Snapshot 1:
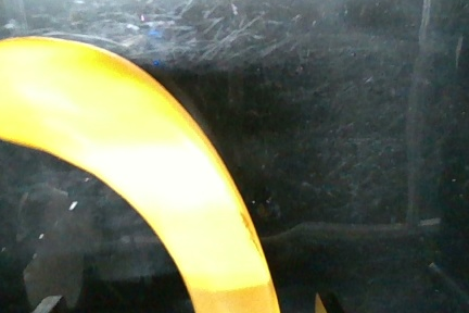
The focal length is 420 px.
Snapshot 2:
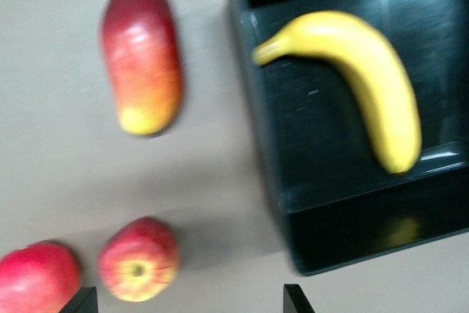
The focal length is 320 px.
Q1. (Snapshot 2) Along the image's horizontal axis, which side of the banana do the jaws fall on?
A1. left

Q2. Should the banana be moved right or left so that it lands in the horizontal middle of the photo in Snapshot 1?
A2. right

